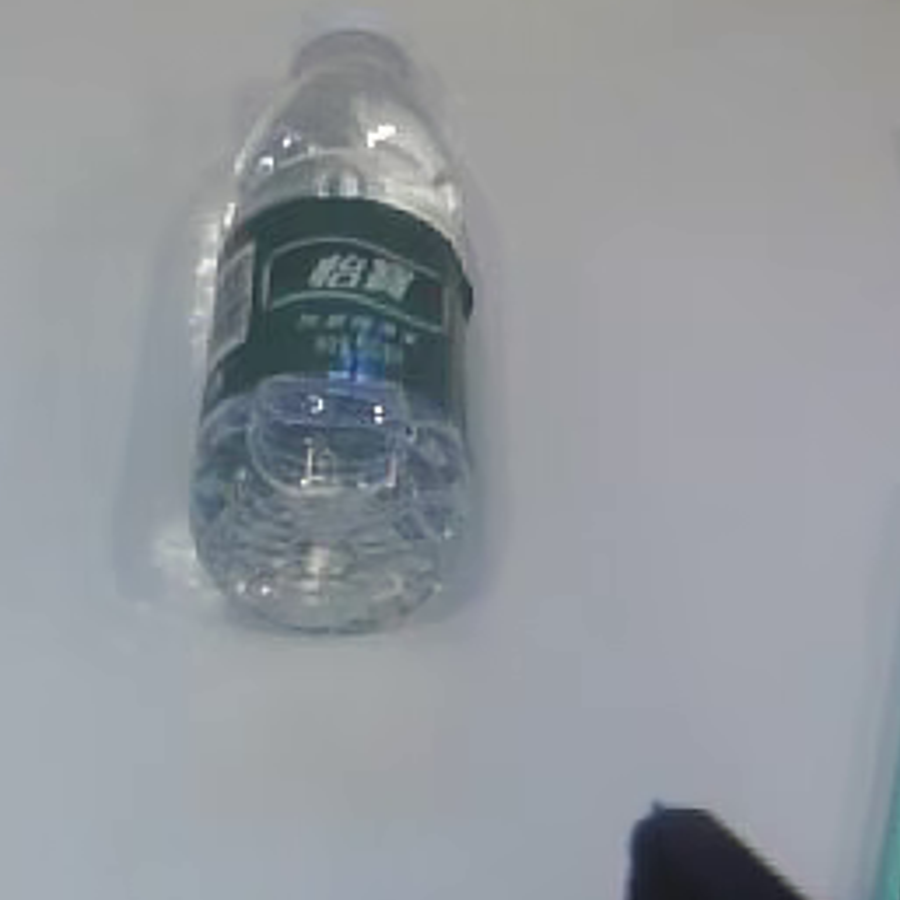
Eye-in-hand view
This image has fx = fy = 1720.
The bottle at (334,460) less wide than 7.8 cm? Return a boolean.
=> True
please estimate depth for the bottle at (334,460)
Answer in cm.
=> It's 36.2 cm away.
